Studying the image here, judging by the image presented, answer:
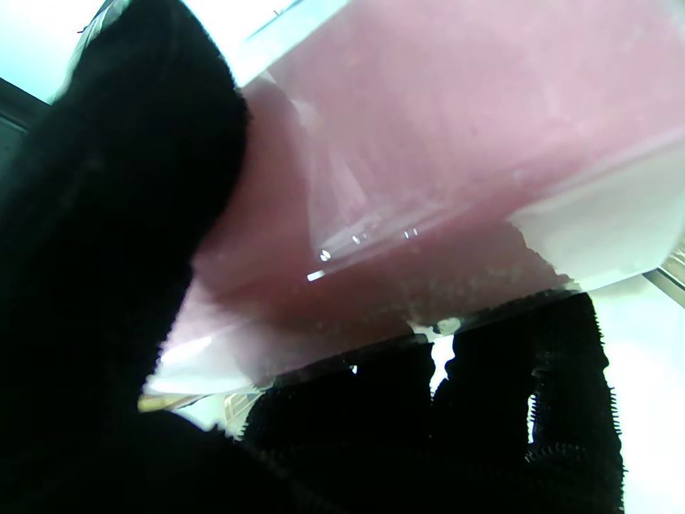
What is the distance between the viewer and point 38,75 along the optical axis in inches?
69.00

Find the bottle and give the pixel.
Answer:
[466, 142]

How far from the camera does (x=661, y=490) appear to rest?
0.402 meters

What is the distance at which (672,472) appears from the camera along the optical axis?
0.402 m

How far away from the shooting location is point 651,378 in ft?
1.467

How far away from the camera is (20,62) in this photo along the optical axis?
168.9cm

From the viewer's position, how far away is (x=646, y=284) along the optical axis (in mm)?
484

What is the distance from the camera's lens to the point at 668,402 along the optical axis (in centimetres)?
42.8

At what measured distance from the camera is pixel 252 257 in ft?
0.231
